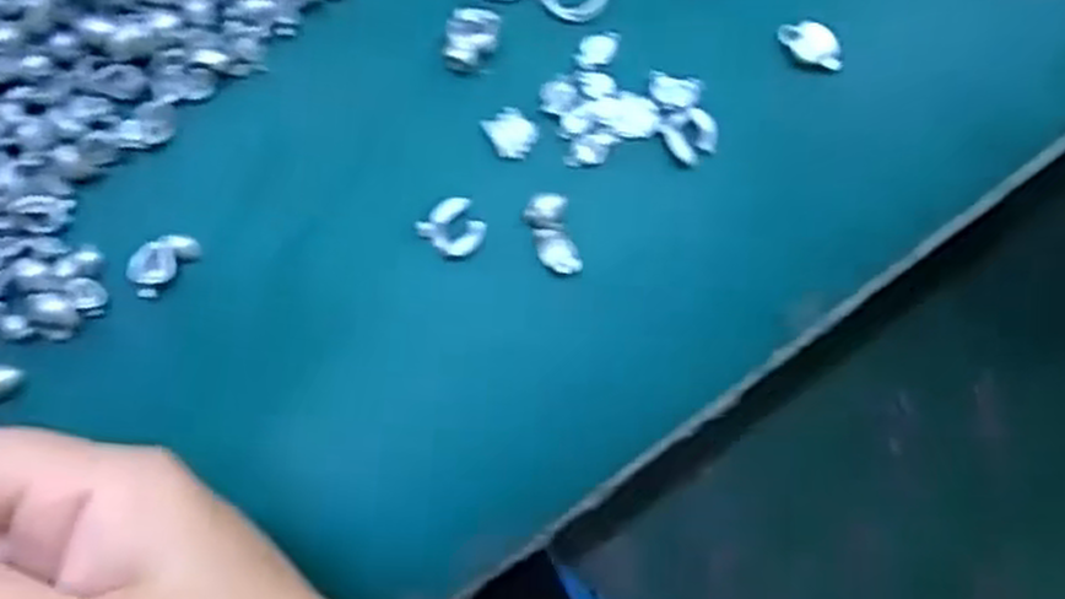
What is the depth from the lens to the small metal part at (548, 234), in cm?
28.4
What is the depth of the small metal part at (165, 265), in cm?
27.1
